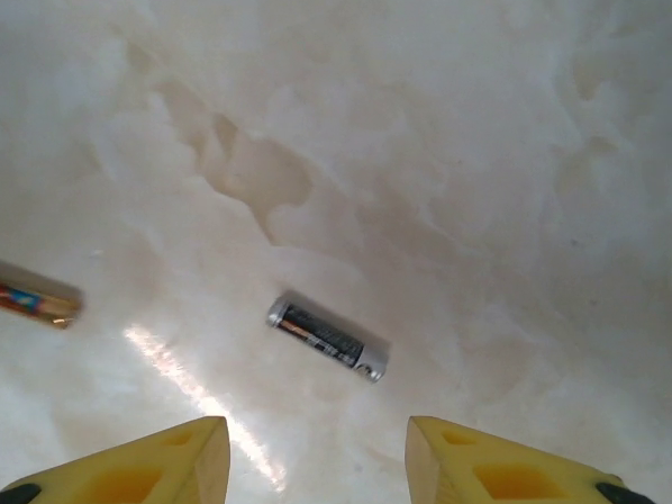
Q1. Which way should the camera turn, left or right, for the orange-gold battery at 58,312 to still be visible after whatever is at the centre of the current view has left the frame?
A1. left

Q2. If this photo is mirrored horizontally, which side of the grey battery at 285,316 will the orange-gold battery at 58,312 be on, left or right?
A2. right

